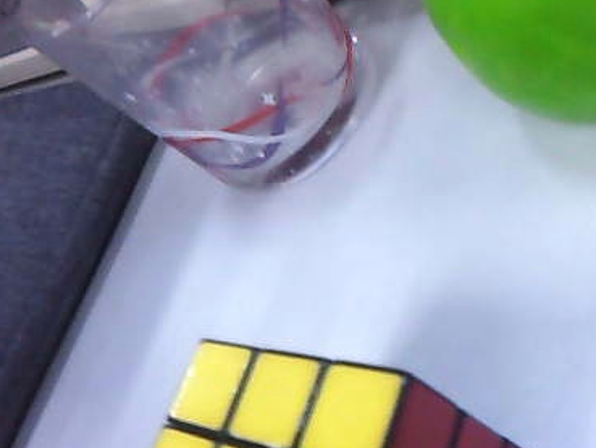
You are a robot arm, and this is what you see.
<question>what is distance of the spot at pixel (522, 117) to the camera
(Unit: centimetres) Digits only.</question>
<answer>21.5</answer>
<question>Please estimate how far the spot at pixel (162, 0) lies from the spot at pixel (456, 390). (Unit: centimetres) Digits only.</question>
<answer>13.2</answer>
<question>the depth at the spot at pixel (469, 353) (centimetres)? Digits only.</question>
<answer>18.5</answer>
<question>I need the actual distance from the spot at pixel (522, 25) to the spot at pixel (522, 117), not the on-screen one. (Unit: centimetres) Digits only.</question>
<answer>6.2</answer>
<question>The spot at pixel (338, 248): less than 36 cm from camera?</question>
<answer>yes</answer>
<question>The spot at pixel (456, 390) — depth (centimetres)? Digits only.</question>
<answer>18.2</answer>
